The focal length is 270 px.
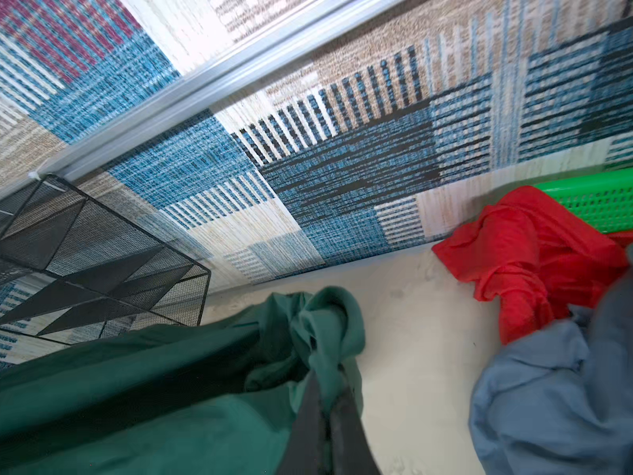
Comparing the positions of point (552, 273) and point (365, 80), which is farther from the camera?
point (552, 273)

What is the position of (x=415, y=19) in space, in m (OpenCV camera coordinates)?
(0.098, -0.202, 0.258)

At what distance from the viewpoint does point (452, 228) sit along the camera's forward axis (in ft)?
1.59

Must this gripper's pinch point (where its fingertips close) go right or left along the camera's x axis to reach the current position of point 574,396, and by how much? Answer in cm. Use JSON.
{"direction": "right", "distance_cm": 22.1}

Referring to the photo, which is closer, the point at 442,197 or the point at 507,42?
the point at 507,42

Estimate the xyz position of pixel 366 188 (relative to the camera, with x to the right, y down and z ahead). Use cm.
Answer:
(8.1, -7.5, 42.7)

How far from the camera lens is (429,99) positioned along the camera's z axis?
0.32 m

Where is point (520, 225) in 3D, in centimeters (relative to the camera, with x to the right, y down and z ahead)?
(25.8, -1.5, 32.7)

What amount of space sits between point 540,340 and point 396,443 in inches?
8.76

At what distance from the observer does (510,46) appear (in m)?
0.27

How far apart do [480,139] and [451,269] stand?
19.2cm

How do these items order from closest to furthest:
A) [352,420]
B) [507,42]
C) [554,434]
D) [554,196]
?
[352,420], [554,434], [507,42], [554,196]

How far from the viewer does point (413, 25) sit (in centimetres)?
26.1

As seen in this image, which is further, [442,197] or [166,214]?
[166,214]

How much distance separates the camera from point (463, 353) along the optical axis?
0.37 meters

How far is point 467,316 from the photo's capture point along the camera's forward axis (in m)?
0.40

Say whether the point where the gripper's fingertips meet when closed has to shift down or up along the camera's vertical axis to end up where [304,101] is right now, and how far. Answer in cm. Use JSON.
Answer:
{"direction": "up", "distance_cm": 20.6}

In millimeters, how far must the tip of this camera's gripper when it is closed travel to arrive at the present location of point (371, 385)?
358

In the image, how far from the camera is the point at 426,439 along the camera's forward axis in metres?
0.34

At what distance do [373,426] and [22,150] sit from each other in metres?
0.62

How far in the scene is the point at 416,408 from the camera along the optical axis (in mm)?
363

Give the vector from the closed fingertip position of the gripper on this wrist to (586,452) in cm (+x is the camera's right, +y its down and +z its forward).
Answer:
(22.0, 11.5, 11.7)

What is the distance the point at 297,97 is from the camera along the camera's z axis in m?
0.32

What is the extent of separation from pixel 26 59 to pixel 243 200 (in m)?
0.28

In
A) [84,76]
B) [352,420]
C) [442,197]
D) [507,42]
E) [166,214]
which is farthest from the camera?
[166,214]

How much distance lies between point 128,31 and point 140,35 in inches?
0.42

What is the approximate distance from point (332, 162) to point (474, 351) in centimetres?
32.3
